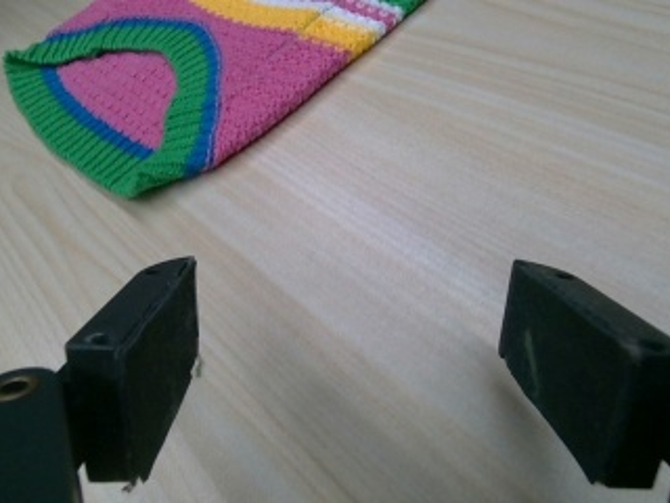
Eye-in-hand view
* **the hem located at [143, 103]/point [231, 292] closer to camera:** Point [231, 292]
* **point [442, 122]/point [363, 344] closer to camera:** Point [363, 344]
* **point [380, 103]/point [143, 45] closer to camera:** Point [380, 103]
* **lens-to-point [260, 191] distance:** 158 mm
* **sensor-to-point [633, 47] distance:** 159 mm
